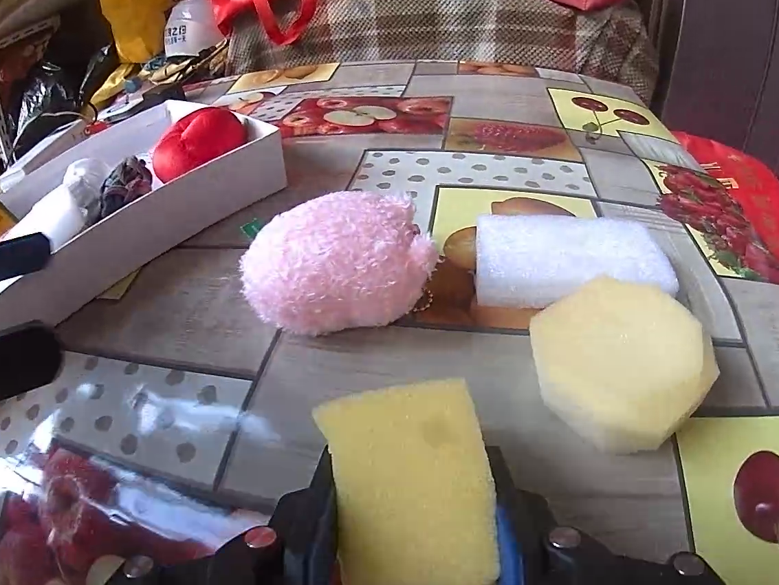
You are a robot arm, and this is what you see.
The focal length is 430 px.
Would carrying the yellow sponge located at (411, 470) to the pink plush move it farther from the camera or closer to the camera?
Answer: farther
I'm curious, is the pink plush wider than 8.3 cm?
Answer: no
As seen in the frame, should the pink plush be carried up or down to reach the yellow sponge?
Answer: down
